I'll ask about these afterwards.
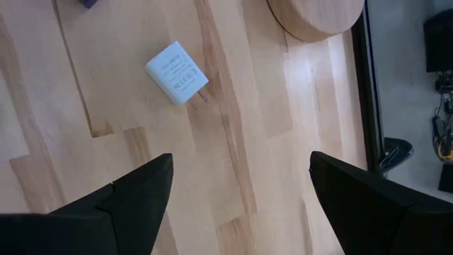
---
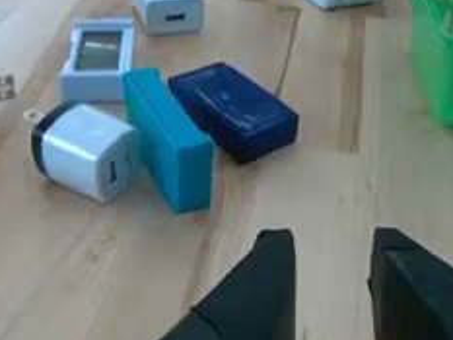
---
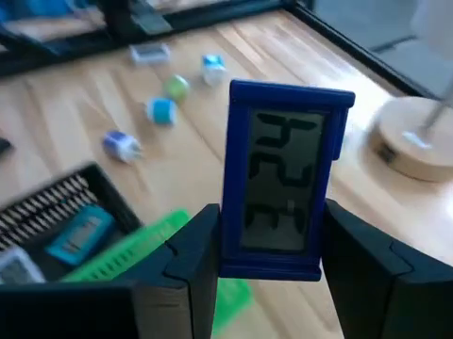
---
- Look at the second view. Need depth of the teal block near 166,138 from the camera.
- 0.250 metres
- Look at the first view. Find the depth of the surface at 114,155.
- 0.205 metres
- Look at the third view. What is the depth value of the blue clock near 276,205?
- 0.096 metres
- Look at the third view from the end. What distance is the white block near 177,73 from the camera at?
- 0.204 metres
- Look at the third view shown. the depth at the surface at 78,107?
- 0.488 metres
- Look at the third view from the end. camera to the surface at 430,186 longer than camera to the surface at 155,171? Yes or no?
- yes
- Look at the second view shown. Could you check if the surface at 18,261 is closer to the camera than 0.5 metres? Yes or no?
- yes
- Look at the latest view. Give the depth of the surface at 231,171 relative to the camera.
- 0.094 metres
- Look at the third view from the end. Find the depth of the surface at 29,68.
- 0.175 metres
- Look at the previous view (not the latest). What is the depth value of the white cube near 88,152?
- 0.252 metres
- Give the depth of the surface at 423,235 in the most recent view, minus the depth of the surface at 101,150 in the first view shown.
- 0.147 metres
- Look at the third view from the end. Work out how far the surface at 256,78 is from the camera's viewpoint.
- 0.268 metres
